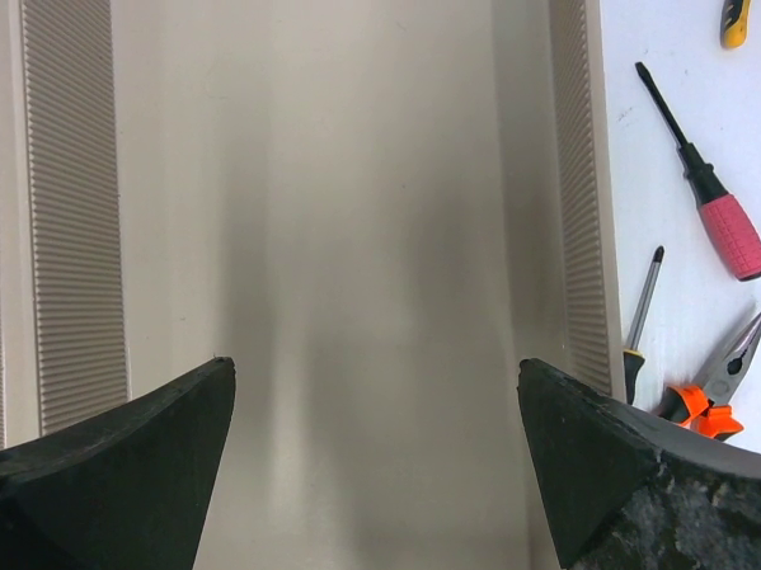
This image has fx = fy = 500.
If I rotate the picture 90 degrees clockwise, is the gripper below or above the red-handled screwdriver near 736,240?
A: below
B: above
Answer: B
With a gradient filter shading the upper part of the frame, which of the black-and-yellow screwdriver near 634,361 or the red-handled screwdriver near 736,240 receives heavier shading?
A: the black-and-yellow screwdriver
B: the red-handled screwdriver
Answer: B
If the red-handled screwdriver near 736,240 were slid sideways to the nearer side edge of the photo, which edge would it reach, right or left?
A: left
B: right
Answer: B
